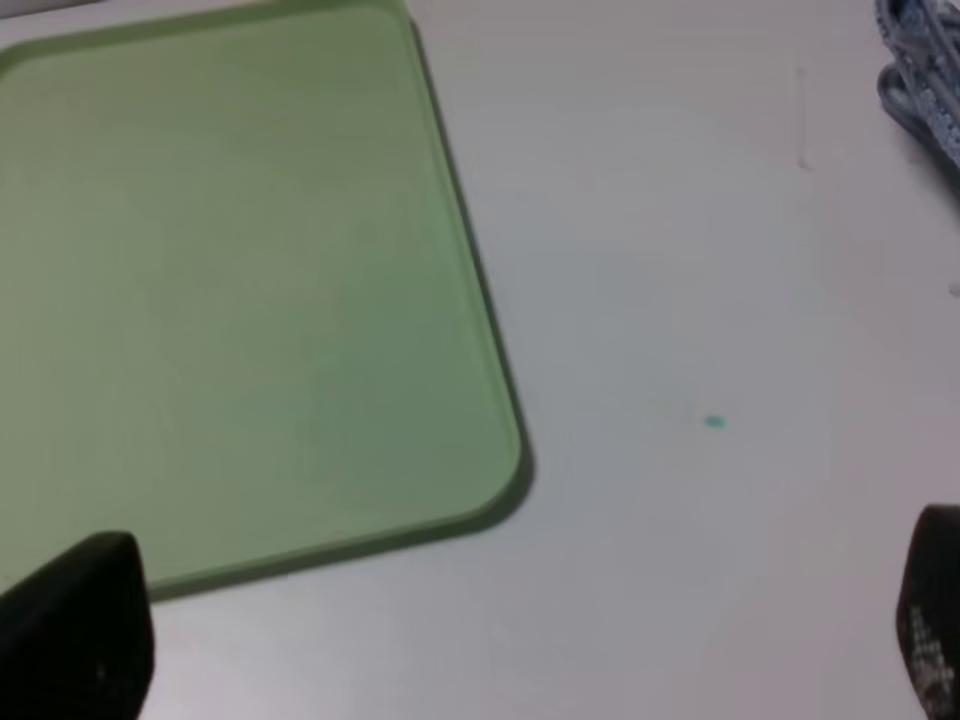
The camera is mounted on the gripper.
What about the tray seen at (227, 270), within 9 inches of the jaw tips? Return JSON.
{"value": false}
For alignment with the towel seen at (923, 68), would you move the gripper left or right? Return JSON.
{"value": "right"}
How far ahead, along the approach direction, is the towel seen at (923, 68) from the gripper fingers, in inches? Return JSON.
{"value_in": 13.8}
